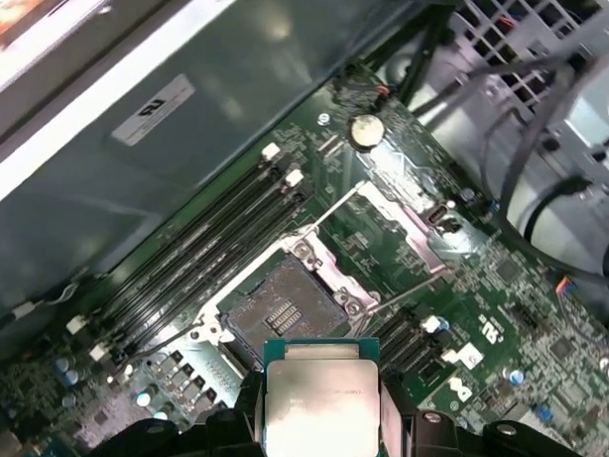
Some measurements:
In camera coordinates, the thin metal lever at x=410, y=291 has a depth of 9.5 inches.
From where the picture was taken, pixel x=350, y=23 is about 7.8 inches away.
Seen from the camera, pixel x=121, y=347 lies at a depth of 8.9 inches.
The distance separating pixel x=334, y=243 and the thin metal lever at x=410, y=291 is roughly 2.2 inches.
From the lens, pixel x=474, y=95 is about 10.4 inches away.
